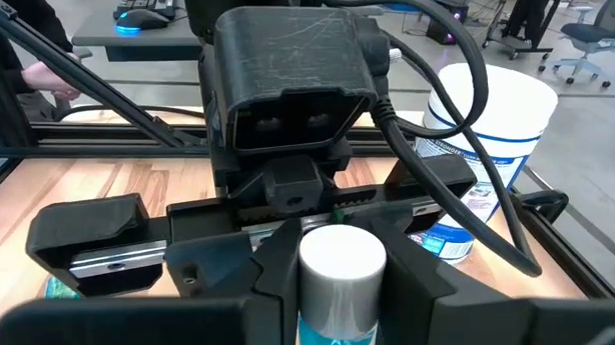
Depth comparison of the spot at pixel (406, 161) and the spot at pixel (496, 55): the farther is the spot at pixel (496, 55).
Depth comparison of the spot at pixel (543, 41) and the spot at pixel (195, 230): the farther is the spot at pixel (543, 41).
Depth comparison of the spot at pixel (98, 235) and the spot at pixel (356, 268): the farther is the spot at pixel (98, 235).
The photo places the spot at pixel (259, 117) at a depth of 10.5 cm.
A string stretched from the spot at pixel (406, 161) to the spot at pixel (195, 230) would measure 8.9 cm.
